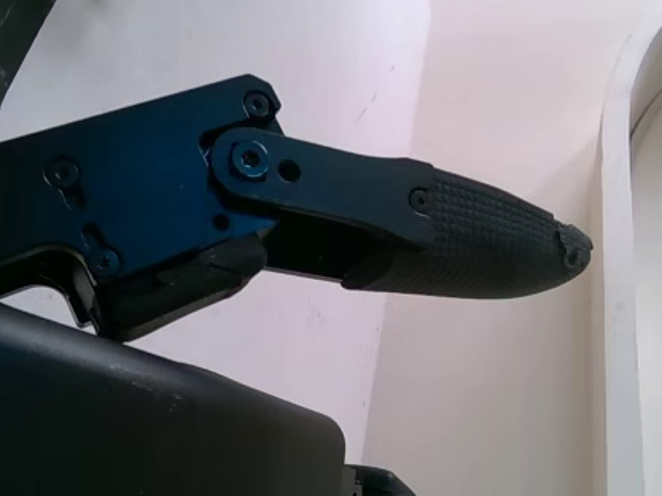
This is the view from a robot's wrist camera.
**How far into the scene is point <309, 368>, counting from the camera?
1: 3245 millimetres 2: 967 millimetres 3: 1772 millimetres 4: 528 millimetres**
4

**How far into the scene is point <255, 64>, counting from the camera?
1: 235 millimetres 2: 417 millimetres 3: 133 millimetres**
2

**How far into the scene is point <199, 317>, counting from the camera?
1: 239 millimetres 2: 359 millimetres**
2

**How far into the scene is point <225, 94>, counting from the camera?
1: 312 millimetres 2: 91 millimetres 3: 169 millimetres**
2

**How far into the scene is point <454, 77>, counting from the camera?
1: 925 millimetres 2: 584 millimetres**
1

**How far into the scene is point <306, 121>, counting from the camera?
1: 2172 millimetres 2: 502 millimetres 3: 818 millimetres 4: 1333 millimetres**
2

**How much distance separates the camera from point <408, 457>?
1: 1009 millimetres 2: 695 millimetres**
2

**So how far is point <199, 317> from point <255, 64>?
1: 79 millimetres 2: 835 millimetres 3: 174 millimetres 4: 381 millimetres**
3

